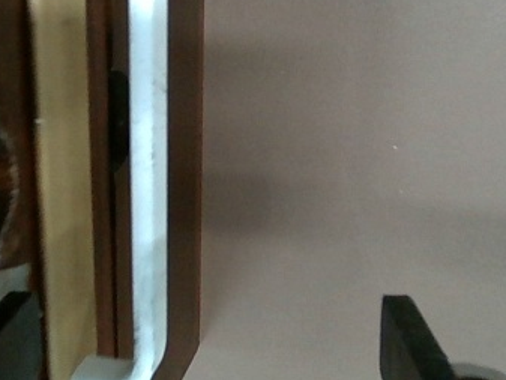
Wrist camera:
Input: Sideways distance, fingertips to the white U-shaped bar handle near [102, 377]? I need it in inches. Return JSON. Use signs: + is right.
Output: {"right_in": -1.5}
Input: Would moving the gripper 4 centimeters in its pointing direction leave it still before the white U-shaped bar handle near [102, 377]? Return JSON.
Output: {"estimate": false}
